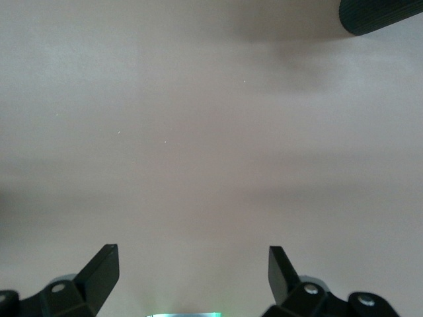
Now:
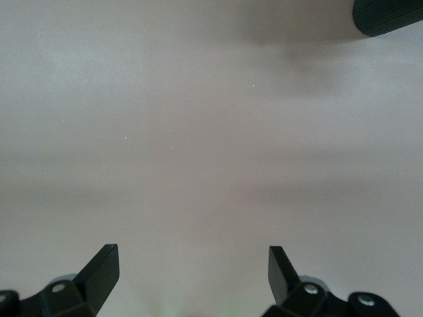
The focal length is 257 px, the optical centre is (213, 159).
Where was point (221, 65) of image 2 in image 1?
[213, 61]
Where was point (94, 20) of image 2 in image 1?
[88, 15]
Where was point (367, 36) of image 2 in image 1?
[352, 35]
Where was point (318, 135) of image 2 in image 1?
[307, 130]
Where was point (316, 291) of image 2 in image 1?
on the gripper
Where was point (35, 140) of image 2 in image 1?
[28, 135]
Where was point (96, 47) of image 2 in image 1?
[90, 43]
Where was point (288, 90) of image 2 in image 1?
[278, 86]
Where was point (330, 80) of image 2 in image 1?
[318, 77]
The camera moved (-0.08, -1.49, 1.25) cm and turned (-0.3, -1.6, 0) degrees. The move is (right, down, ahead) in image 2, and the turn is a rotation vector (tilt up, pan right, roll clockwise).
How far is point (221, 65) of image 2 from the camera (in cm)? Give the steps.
Match in image 1: (213, 61)
Lens distortion: small
Corrected for the turn = (213, 61) rotated by (0.3, 1.6, 0) degrees = (220, 59)
Parallax in y = 59 - 65 = -6 px, too small to triangulate
Depth by eye: about 50.4 cm
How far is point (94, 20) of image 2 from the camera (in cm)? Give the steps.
Match in image 1: (88, 15)
Lens distortion: small
Corrected for the turn = (88, 15) rotated by (0.3, 1.6, 0) degrees = (96, 15)
Parallax in y = 15 - 20 = -5 px, too small to triangulate
Depth by eye: about 47.9 cm
